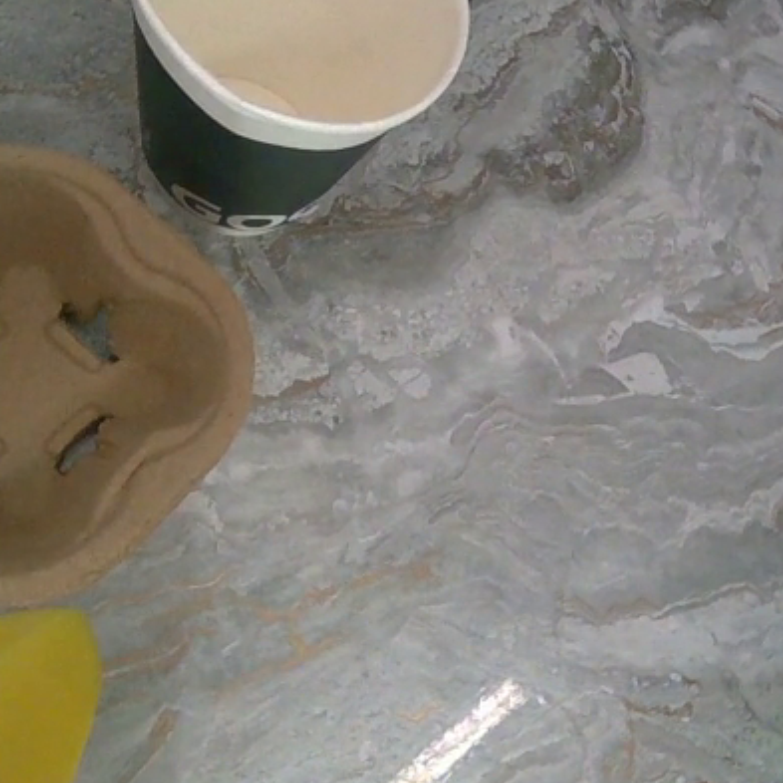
If the robot turned its wrist camera as little as possible so that the pulp cup carrier located at <8, 399> just slipped out of view, would it turn right or left?
Right

If I put my fingers on the right side of the pulp cup carrier located at <8, 399>, from the camera's view, are they between the pulp cup carrier located at <8, 399> and the dark-walled cup located at <295, 42>?
Yes

